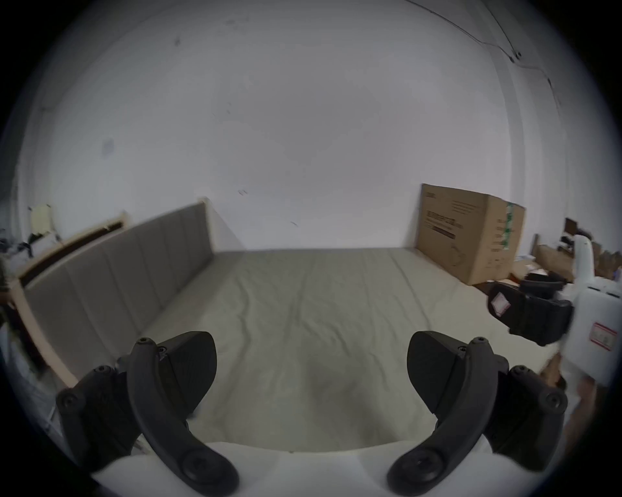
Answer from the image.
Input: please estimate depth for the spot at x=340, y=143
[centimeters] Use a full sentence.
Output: The spot at x=340, y=143 lies at roughly 102.0 cm from the camera.
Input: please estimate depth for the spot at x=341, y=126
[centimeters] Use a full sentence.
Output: The spot at x=341, y=126 lies at roughly 97.7 cm from the camera.
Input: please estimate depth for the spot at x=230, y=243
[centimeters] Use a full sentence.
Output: The spot at x=230, y=243 lies at roughly 120.6 cm from the camera.
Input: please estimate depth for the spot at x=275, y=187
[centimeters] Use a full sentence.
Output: The spot at x=275, y=187 lies at roughly 109.7 cm from the camera.
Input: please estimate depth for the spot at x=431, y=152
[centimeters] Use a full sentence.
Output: The spot at x=431, y=152 lies at roughly 104.6 cm from the camera.
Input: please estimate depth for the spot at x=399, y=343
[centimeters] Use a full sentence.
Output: The spot at x=399, y=343 lies at roughly 47.6 cm from the camera.
